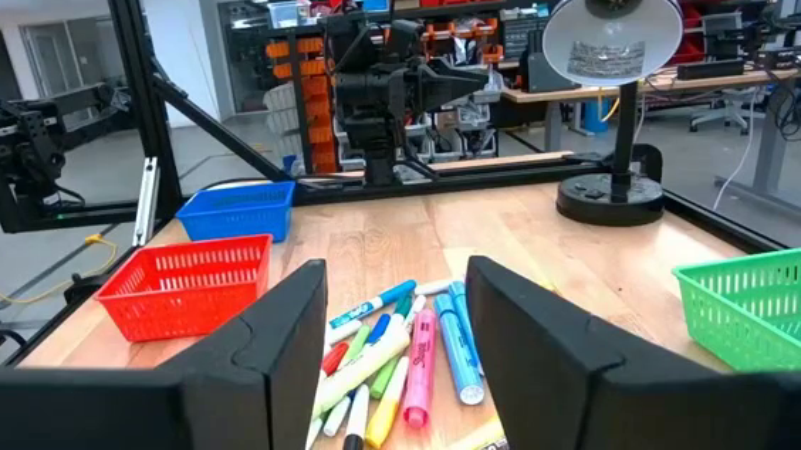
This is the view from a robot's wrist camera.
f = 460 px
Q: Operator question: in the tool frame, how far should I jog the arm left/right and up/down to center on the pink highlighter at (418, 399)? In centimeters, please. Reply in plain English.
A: The sideways and vertical offset from the gripper's axis to the pink highlighter at (418, 399) is 3.6 centimetres to the right and 18.3 centimetres down.
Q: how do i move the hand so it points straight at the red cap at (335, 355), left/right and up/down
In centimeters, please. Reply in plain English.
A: 2.2 centimetres to the left and 19.8 centimetres down, then it's aligned.
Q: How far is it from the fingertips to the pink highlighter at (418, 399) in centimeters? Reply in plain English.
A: 23.6 centimetres.
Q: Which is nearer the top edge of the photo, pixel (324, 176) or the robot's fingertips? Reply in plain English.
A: Pixel (324, 176) is nearer the top of the photo than the robot's fingertips.
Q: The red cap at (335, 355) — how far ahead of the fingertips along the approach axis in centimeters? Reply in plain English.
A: Still 20.9 centimetres.
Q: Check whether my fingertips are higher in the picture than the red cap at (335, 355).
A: Yes.
